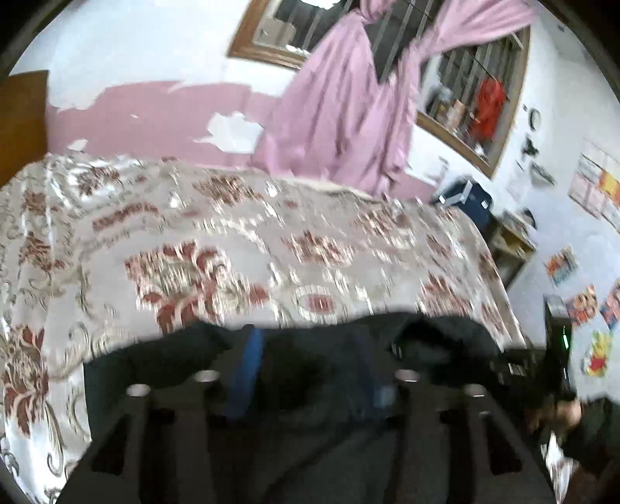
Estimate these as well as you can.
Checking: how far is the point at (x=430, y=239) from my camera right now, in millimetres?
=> 982 mm
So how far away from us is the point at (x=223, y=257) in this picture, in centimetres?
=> 33.5 cm
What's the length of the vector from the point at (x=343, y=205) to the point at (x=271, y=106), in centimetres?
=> 50.0 cm
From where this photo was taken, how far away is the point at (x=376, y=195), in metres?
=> 1.101 m
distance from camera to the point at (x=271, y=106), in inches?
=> 30.8 in
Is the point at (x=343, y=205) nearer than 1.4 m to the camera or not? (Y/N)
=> Y
